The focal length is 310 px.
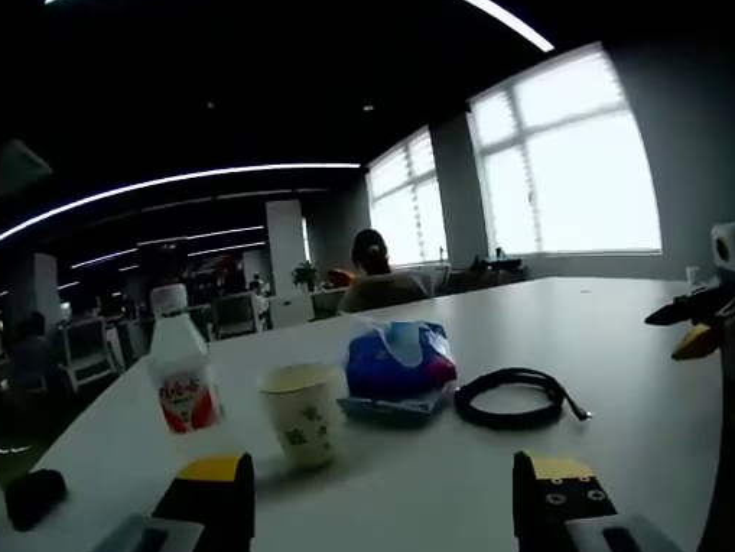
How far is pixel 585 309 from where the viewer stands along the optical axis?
68.8 centimetres

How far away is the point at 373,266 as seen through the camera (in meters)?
1.707

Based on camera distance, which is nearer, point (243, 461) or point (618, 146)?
point (243, 461)

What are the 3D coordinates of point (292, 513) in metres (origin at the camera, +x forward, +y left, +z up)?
(0.171, 0.061, -0.173)

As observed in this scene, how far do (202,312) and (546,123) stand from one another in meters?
3.827

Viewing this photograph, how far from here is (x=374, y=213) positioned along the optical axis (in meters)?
5.352

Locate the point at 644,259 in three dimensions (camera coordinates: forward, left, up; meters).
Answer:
(1.508, -1.958, 0.203)

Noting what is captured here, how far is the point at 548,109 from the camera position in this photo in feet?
6.977

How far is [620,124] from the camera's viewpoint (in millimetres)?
1526

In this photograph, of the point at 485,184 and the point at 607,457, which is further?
the point at 485,184

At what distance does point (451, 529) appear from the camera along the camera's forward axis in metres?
0.138

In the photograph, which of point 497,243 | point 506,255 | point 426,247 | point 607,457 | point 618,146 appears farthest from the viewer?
point 426,247

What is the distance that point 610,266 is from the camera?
1.784 m

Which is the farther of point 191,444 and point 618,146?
point 618,146

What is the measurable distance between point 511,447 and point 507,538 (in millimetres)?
108

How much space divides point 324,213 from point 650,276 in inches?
212.49

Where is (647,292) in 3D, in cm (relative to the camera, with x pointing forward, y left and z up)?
(77.7, -103.3, -1.9)

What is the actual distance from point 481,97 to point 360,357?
351.1 cm

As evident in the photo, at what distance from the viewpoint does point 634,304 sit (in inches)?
25.24

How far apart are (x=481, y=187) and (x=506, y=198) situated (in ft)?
1.071

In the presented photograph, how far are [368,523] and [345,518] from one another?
0.060ft

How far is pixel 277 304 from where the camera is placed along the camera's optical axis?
135.80 inches

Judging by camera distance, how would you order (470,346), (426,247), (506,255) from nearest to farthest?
(470,346) < (506,255) < (426,247)
